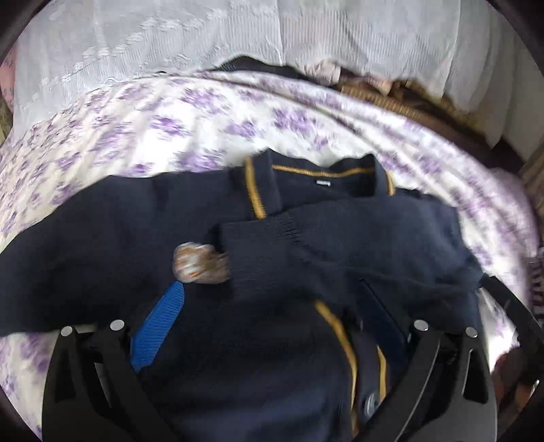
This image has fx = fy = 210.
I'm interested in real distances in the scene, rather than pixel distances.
Q1. how far between the point at (306, 397) and the point at (360, 105)
A1. 38.4 cm

Q2. how far between the point at (169, 246) and the point at (276, 327)
A2. 9.1 cm

Q3. how far between the point at (118, 133) and the point at (417, 260)
A3. 36.9 cm

Q4. The point at (360, 105) and the point at (169, 246): which of them is farther from the lens?
A4. the point at (360, 105)

